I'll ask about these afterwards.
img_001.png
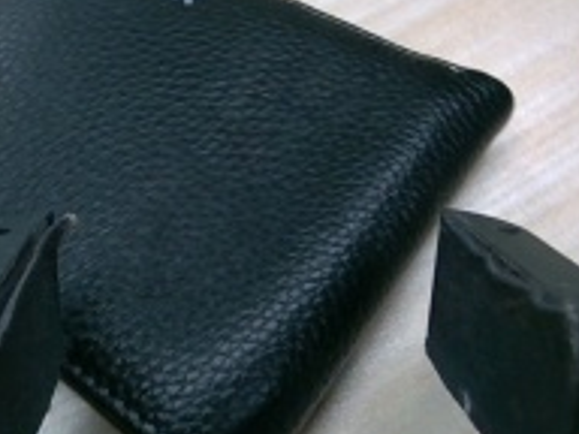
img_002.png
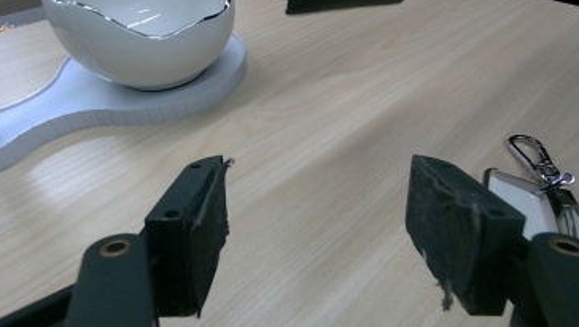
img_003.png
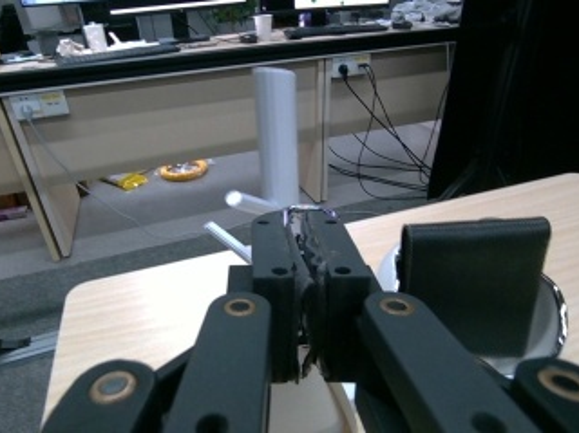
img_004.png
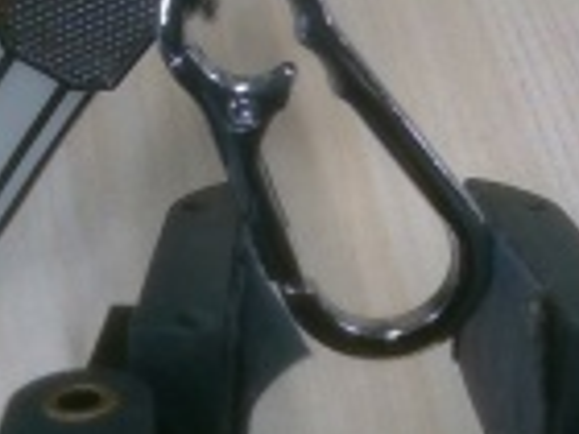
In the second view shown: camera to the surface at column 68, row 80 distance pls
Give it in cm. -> about 29 centimeters
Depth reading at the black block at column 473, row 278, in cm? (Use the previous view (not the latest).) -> about 29 centimeters
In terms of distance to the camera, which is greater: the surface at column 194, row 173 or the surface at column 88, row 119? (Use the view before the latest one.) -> the surface at column 194, row 173
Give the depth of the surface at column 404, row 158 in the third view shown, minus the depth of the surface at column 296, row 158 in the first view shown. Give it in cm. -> 198 centimeters
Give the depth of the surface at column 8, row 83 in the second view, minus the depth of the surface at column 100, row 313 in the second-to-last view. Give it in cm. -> -9 centimeters
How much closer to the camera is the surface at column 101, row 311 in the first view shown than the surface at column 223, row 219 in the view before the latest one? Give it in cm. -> 176 centimeters
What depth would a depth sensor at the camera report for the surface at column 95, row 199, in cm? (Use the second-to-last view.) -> about 208 centimeters
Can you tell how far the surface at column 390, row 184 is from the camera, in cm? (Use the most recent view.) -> about 16 centimeters
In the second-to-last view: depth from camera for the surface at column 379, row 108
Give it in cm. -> about 177 centimeters
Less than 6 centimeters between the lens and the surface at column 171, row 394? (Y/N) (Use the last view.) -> N
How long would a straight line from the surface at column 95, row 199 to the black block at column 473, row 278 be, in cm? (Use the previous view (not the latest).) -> about 216 centimeters
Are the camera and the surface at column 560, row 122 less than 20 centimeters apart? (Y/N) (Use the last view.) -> Y
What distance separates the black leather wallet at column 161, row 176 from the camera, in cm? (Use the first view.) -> about 13 centimeters
